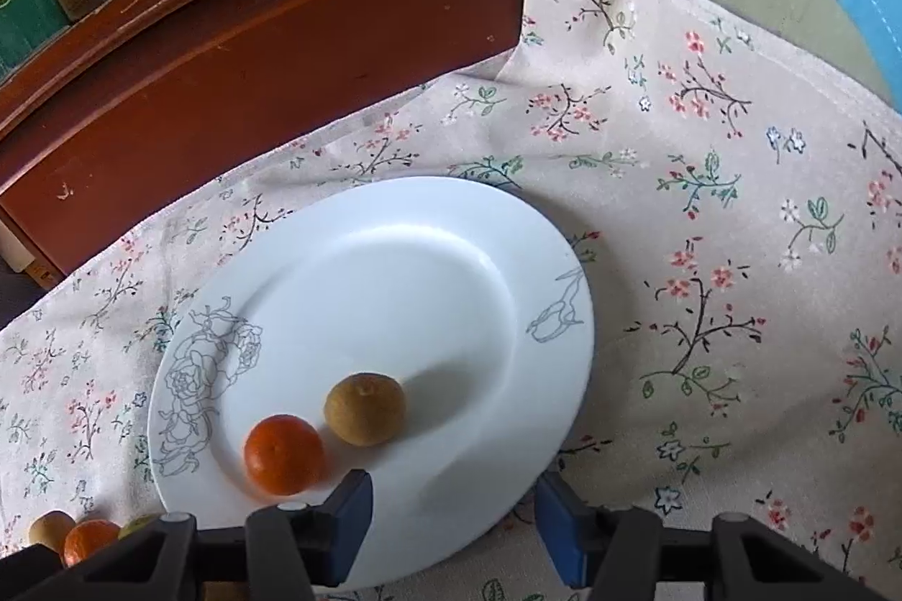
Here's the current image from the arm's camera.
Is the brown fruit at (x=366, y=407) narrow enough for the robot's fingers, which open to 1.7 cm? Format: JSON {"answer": false}
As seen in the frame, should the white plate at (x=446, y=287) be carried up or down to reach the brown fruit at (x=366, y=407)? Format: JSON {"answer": "down"}
